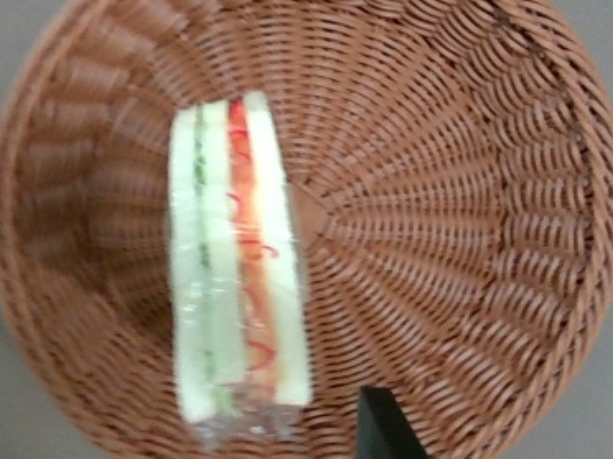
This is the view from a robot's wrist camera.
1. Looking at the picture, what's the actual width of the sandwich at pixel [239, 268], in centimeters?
~5.4 centimeters.
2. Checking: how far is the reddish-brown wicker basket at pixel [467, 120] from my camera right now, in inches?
~12.8 inches.
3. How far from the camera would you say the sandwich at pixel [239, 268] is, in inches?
~10.0 inches.
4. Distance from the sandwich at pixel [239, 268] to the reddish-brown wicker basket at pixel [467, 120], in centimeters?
~15.2 centimeters.
